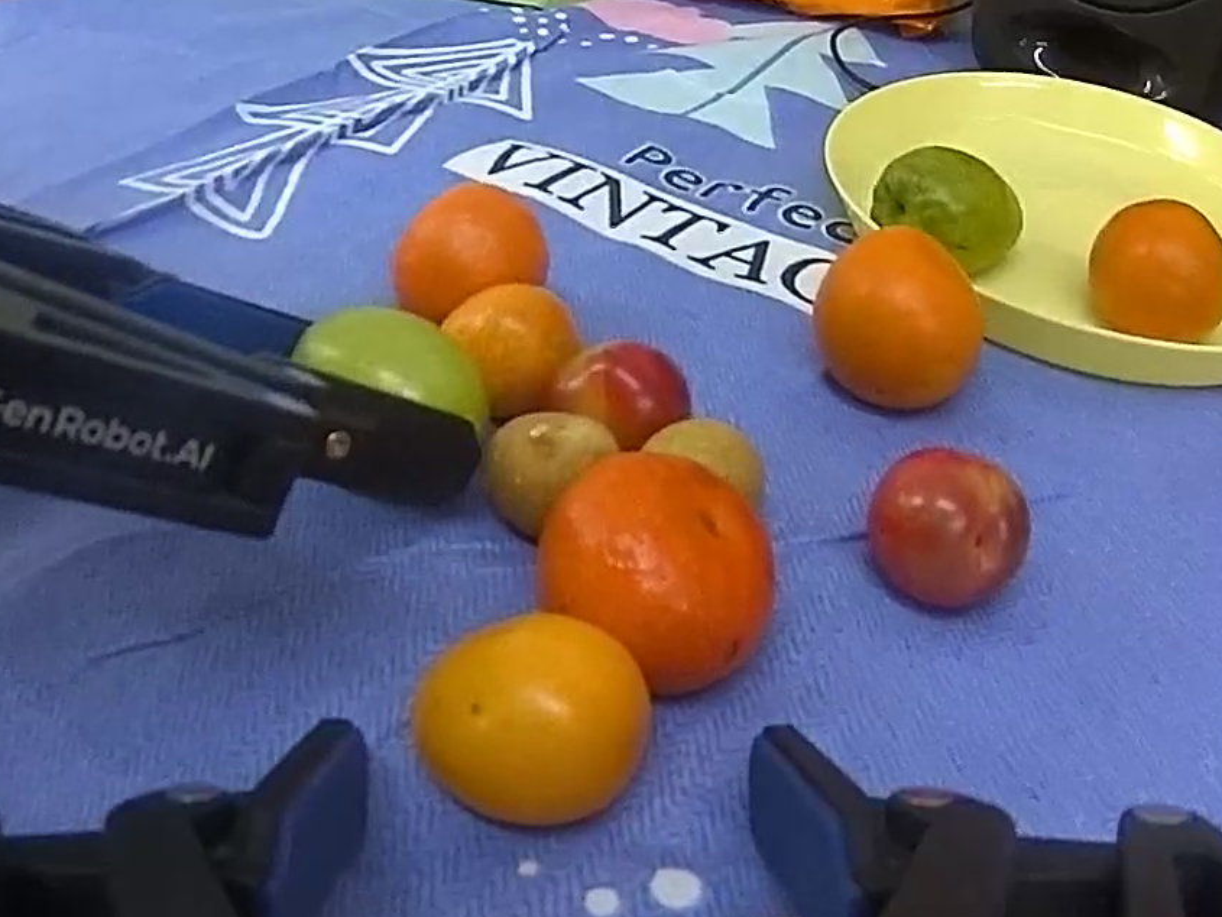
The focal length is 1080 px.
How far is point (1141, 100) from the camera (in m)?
0.356
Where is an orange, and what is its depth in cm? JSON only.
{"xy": [657, 554], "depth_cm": 17.1}
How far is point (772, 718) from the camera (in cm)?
18.0
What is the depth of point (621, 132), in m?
0.379
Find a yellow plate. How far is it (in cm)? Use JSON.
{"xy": [1075, 149], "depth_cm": 36.4}
